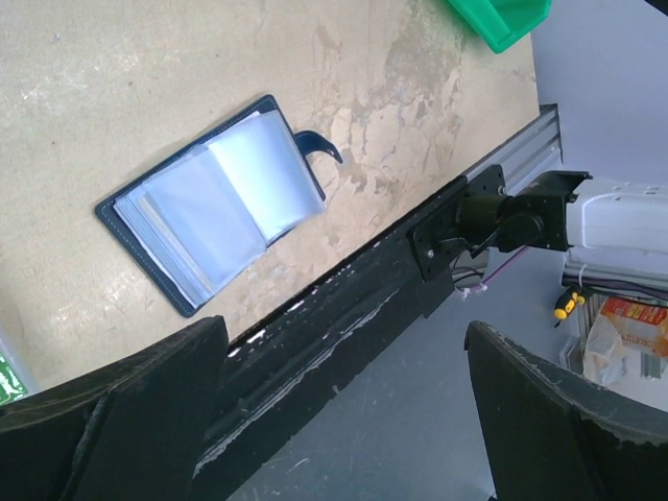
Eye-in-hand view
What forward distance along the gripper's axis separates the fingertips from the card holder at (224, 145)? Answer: 7.9 inches forward.
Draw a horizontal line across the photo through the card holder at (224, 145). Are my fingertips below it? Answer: Yes.
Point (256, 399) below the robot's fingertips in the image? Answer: Yes.
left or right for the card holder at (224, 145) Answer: Left for the card holder at (224, 145).
